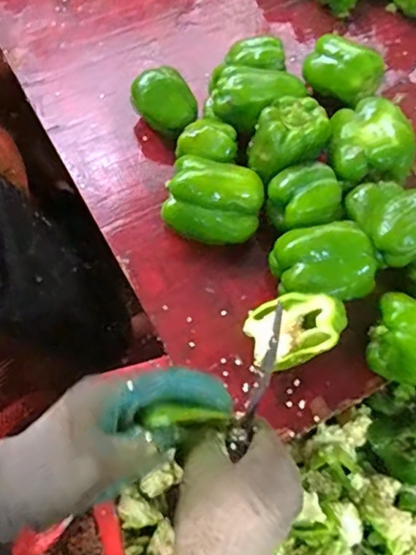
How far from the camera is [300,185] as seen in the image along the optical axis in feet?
1.78

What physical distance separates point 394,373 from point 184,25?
1.593 ft

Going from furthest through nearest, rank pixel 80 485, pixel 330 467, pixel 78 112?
pixel 78 112 > pixel 330 467 > pixel 80 485

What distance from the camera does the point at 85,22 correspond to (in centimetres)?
69.5

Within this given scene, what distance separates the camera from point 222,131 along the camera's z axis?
0.57 metres

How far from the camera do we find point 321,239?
1.676 ft

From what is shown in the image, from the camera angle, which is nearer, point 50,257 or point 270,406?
point 270,406

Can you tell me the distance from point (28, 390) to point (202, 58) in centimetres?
44.4

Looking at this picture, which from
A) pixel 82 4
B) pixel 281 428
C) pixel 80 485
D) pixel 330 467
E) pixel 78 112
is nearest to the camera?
pixel 80 485

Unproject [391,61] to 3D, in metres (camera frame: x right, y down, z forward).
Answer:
(0.228, -0.268, 0.709)

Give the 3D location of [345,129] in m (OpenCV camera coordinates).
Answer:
(0.138, -0.149, 0.573)

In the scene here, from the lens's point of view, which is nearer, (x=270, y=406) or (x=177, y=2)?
(x=270, y=406)

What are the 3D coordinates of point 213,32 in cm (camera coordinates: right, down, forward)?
(0.7, -30.6, 70.3)

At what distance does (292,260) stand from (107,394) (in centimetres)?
21.2

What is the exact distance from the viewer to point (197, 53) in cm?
69.0

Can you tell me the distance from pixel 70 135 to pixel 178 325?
25.9 cm

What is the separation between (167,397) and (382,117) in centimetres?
36.0

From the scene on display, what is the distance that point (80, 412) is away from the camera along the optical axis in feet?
1.24

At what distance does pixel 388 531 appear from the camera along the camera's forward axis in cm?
52.9

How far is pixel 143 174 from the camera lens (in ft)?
2.00

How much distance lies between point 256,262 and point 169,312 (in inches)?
4.10

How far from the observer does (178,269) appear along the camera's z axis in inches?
22.27

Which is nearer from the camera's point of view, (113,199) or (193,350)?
(193,350)
